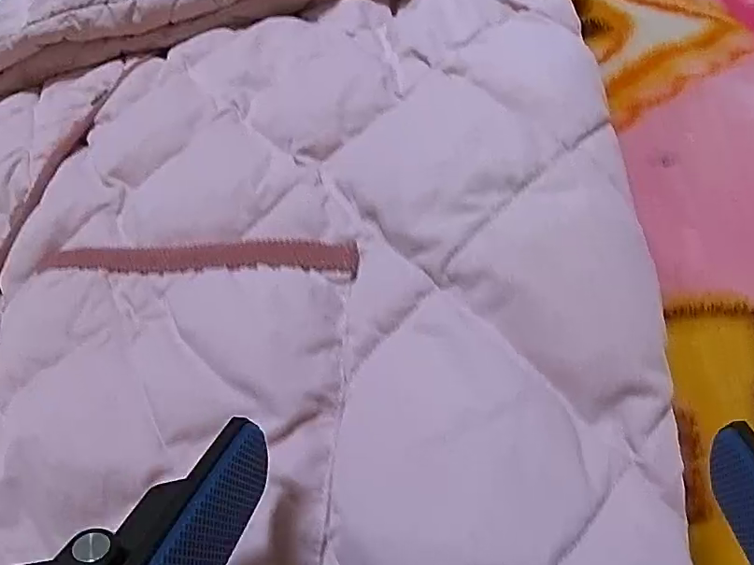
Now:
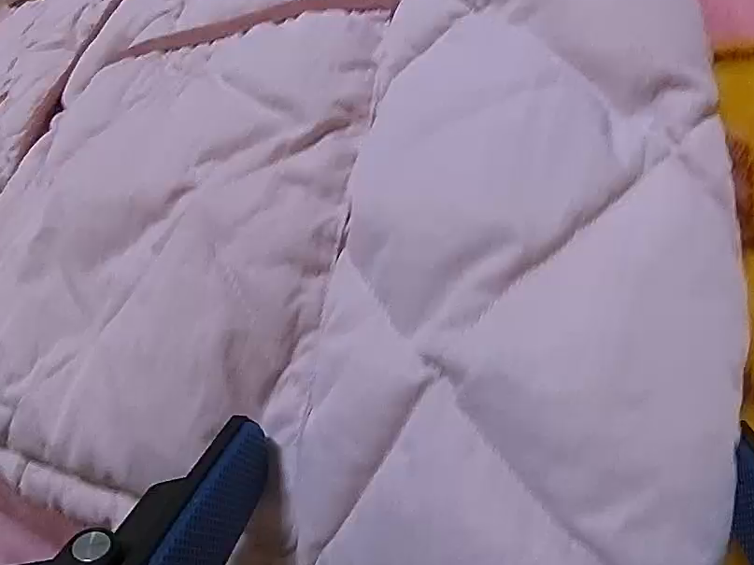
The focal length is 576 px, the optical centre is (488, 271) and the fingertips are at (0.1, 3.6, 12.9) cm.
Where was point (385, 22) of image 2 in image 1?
[346, 286]
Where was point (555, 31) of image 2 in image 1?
[523, 332]
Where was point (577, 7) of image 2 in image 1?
[547, 307]
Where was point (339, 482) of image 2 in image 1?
out of view
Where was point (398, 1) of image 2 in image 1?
[358, 259]
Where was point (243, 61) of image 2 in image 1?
[201, 320]
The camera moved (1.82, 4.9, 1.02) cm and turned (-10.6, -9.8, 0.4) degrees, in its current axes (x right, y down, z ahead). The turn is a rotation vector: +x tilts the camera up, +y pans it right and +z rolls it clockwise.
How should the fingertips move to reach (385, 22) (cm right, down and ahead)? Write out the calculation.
In image 1: (346, 286)
Lens distortion: too large to triangulate
Estimated depth ≈ 15.5 cm
Right of the camera ≈ -3.0 cm
Down from the camera ≈ -7.3 cm
Offset = (right, down, depth) - fingertips = (-3.0, -7.3, 15.5) - (0.1, 3.6, 12.9) = (-3.1, -10.9, 2.6) cm
Is that point where the fingertips would close? no
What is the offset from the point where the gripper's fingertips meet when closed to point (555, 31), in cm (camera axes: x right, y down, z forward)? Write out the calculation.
In image 1: (523, 332)
Lens distortion: too large to triangulate
Estimated depth ≈ 13.7 cm
Right of the camera ≈ 1.7 cm
Down from the camera ≈ -6.1 cm
Offset = (right, down, depth) - fingertips = (1.7, -6.1, 13.7) - (0.1, 3.6, 12.9) = (1.6, -9.7, 0.8) cm
Is that point where the fingertips would close? no
